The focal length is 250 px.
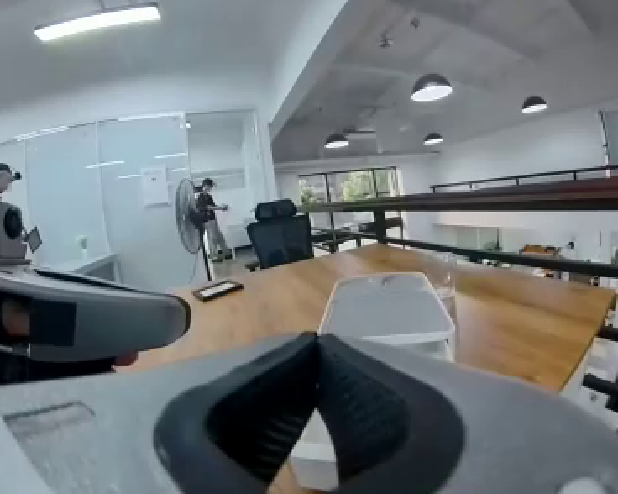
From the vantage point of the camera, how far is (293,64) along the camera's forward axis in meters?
2.071

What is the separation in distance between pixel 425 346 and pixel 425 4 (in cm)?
402.8

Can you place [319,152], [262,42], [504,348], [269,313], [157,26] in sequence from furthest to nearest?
[319,152]
[262,42]
[157,26]
[269,313]
[504,348]

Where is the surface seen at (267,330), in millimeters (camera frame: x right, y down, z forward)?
(-98, 200, 600)

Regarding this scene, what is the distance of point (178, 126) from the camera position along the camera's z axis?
2.861 meters

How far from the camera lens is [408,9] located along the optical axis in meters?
2.352

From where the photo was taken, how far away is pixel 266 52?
113.05 inches

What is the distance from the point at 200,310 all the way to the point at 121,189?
2.909m

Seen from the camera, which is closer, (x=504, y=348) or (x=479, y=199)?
(x=504, y=348)

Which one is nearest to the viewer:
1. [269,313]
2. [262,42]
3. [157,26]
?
[269,313]

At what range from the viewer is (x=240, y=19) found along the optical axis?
7.924ft

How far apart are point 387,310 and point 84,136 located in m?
3.868

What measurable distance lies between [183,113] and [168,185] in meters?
0.959

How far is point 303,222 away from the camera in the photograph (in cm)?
215.3

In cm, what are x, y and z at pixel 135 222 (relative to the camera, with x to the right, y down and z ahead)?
(-215.4, -25.1, 280.3)

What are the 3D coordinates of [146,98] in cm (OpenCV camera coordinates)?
(-210.2, -183.8, 259.6)

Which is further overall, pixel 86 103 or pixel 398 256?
pixel 86 103

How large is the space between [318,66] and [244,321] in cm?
207.3

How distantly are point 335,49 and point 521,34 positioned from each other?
4175 mm

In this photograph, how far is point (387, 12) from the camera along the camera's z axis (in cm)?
241.9

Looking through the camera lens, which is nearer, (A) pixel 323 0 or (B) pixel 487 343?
(B) pixel 487 343

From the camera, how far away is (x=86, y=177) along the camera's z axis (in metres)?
2.510

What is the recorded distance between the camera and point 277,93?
2.683 metres
